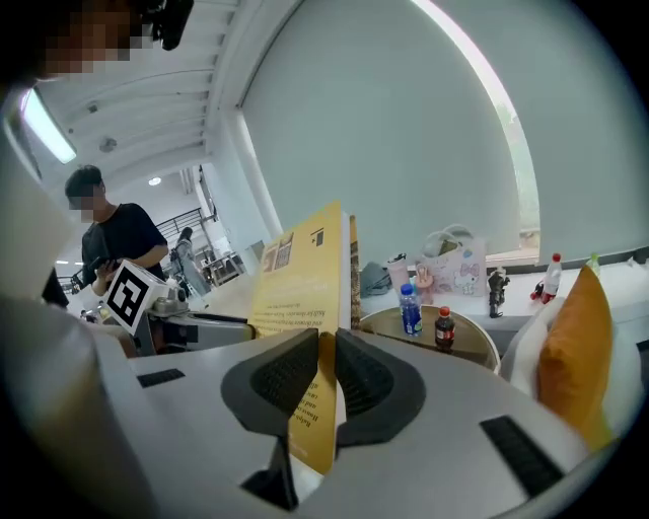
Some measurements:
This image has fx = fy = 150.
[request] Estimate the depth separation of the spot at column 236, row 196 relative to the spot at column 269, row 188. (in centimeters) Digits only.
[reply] 26.7
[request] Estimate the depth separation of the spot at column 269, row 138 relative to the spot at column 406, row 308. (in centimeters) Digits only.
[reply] 66.7
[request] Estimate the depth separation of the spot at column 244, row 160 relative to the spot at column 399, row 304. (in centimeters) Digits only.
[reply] 54.5
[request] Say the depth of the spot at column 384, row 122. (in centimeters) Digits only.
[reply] 56.9
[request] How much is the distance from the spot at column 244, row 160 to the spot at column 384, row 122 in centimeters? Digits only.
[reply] 137.4
